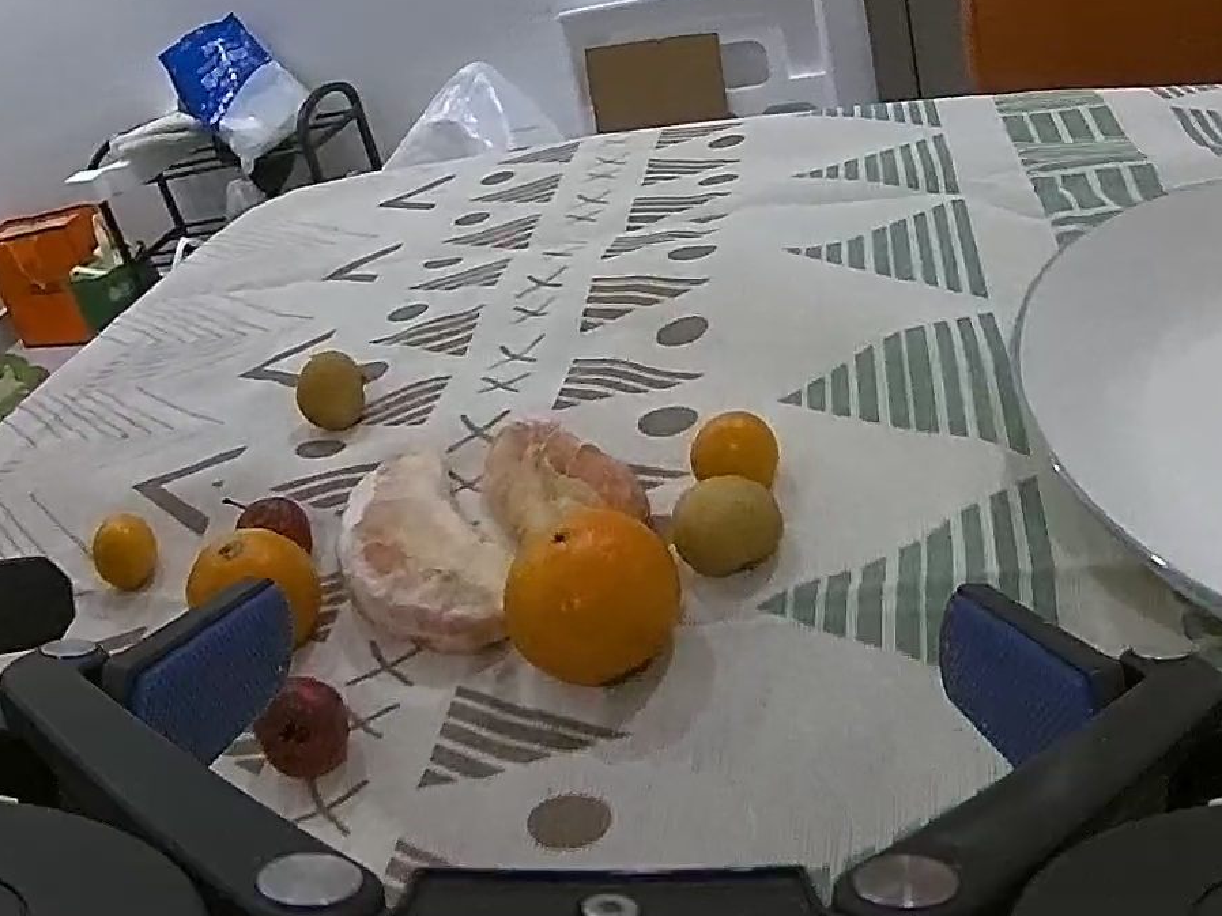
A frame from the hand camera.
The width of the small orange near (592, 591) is 4cm.
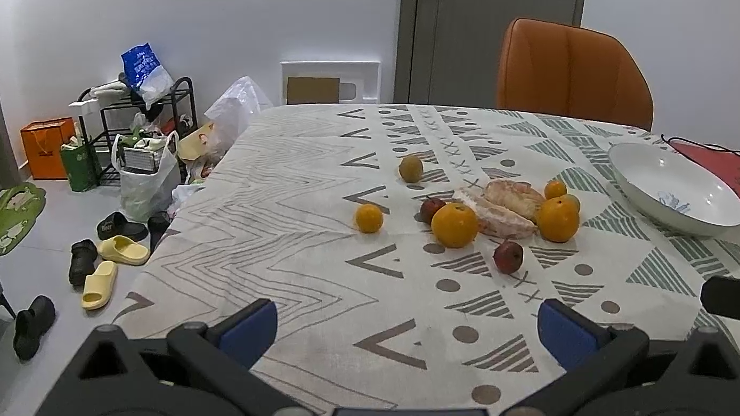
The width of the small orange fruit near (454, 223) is 4cm.
